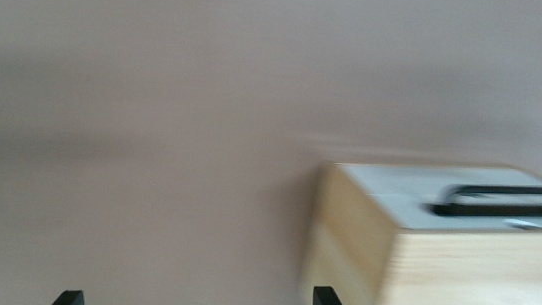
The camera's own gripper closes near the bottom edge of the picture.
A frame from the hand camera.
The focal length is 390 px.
<question>Could you estimate how far the handle seen at (x=494, y=210) is from the fingertips of the gripper (inches)? No need to be exact.</question>
<answer>17</answer>
